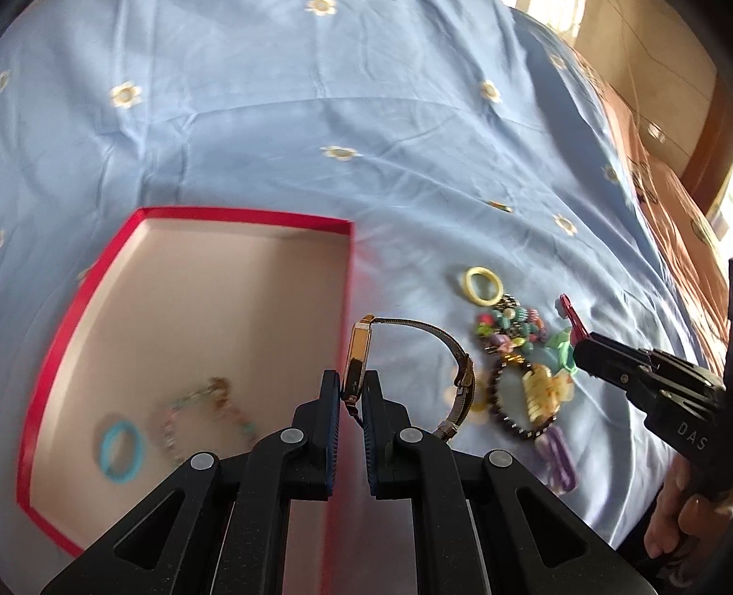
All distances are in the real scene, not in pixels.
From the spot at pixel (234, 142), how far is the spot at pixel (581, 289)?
18.0 inches

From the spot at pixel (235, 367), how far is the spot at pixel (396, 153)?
12.6 inches

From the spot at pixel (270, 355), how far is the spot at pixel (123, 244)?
7.0 inches

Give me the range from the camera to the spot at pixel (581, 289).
10.5 inches

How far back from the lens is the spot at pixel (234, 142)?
12.3 inches

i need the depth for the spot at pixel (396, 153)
13.8 inches

